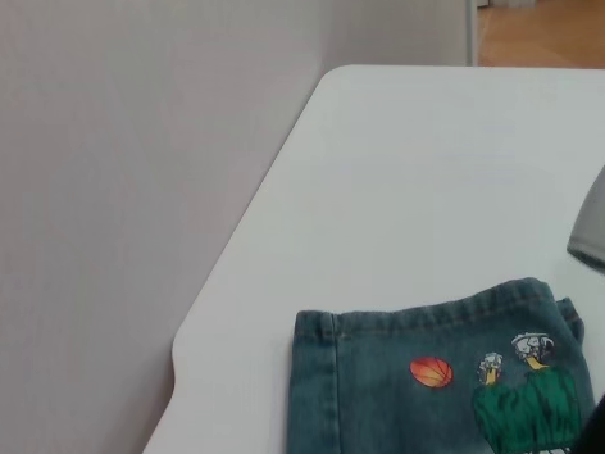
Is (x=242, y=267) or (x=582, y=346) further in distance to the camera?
(x=242, y=267)

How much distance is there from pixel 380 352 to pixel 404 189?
177 millimetres

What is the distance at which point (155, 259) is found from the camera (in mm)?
554

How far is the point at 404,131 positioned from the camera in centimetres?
73.4

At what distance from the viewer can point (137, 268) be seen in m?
0.534

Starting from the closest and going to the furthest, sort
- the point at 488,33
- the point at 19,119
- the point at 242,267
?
the point at 19,119, the point at 242,267, the point at 488,33

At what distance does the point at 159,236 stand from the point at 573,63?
1.749 m

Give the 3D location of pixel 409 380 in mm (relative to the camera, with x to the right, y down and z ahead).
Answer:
(72, 103, 526)

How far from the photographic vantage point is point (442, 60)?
132.4cm

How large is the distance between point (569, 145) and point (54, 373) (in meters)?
0.458

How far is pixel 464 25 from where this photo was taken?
1459 mm

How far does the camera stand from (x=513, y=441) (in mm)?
481

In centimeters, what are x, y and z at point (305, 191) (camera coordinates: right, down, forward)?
(0.3, -3.1, 69.5)

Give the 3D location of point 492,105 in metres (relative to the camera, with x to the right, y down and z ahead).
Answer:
(0.174, -0.111, 0.738)

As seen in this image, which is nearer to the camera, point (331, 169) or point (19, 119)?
point (19, 119)

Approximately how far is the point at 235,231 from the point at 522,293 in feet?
0.798

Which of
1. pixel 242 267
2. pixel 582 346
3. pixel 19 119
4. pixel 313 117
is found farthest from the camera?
pixel 313 117

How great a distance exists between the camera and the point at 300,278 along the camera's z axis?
617 mm

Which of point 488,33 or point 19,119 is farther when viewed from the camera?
point 488,33

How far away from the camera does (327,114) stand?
0.777 m

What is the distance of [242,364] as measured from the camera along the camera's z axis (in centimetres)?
56.4

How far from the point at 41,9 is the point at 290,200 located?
0.314 meters

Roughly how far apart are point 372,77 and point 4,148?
47.7cm
